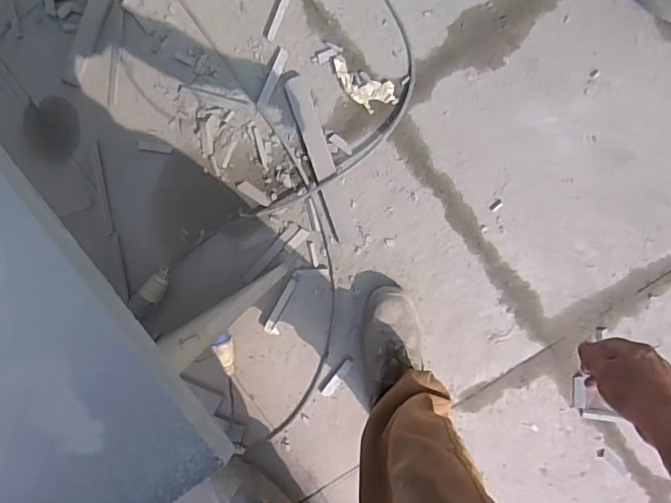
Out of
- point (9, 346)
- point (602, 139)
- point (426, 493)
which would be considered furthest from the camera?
point (602, 139)

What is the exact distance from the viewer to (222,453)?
0.970 ft

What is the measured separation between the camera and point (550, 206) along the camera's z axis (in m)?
1.006

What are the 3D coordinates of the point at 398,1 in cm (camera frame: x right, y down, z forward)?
(12.1, -48.1, 97.1)

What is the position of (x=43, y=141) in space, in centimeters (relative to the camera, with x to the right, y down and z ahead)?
(-61.0, -22.9, 105.2)

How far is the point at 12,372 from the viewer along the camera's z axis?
0.297 meters

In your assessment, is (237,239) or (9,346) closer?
(9,346)

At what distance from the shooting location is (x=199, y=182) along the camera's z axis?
1049 millimetres

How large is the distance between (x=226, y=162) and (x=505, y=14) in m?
0.618

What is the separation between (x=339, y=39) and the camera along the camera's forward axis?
3.240 ft

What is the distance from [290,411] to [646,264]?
0.793 m

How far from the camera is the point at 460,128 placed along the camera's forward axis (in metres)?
1.006

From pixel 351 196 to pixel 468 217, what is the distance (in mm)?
240

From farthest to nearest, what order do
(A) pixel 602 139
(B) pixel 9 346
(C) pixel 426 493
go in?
(A) pixel 602 139
(C) pixel 426 493
(B) pixel 9 346

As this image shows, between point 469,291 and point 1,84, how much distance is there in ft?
3.449

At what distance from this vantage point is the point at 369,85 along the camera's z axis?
1.001m

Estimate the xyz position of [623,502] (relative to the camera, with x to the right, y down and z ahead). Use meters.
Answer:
(0.595, 0.518, 1.039)

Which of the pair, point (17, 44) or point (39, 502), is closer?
point (39, 502)

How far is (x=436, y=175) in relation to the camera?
3.333 ft

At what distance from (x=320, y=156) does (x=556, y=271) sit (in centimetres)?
53.4

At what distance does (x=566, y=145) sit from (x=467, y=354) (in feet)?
1.522

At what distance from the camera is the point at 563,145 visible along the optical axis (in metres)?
0.989

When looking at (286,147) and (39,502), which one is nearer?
(39,502)
